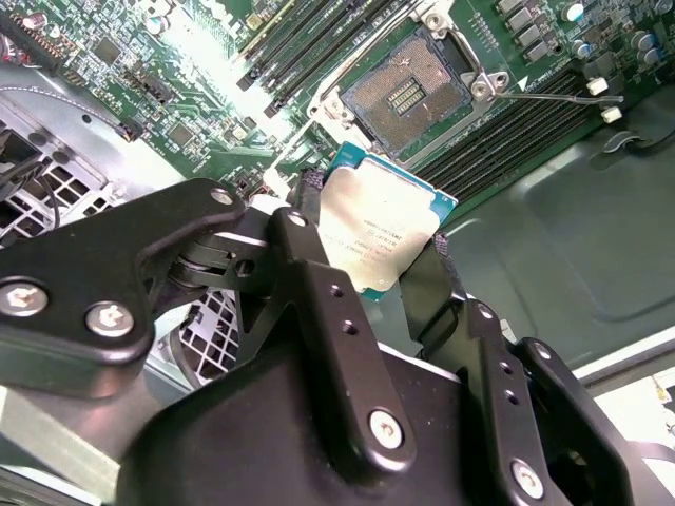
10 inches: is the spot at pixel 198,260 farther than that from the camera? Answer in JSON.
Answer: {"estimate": false}
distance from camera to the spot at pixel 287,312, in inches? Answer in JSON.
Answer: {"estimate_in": 3.6}
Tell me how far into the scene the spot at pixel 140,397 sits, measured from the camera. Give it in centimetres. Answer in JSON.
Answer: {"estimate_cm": 6.5}
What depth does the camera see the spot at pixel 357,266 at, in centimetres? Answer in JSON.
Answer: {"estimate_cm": 15.2}
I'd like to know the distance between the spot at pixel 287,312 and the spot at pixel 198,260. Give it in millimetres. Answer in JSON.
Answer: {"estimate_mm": 29}
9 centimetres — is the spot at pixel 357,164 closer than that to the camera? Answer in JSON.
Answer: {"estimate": false}
